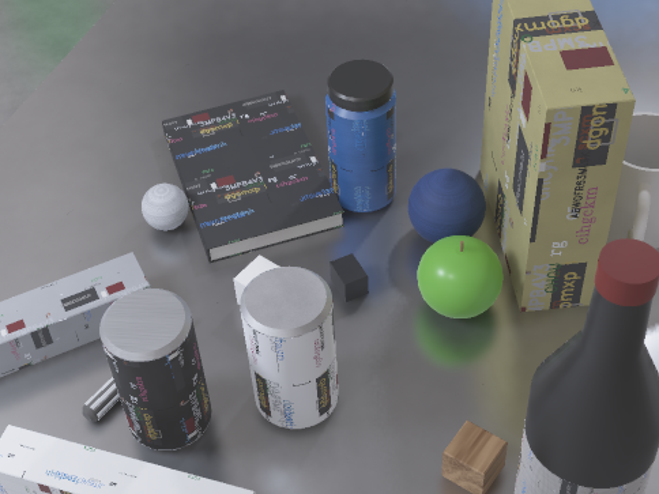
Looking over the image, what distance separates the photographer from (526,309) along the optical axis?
0.91 m

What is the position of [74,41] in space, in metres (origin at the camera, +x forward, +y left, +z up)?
(2.329, 0.552, 0.445)

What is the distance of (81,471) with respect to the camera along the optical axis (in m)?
0.77

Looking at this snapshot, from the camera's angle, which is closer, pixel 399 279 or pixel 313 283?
pixel 313 283

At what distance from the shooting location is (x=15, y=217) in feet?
3.33

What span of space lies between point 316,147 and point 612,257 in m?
0.55

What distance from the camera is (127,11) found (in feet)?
4.05

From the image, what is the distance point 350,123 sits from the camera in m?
0.91

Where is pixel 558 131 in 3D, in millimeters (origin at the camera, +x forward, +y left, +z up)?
(766, -159, 80)

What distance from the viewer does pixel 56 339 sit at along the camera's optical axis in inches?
34.88

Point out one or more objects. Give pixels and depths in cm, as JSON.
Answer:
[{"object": "box", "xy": [33, 324], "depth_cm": 87.2}, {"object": "bottle", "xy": [590, 438], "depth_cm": 60.1}, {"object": "cube", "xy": [474, 459], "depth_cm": 77.9}]

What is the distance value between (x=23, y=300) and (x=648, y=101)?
2.047 feet

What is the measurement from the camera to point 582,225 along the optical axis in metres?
0.84

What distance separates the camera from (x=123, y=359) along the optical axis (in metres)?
0.75

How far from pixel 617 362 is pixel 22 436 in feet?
1.44

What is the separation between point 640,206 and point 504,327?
14.4 cm
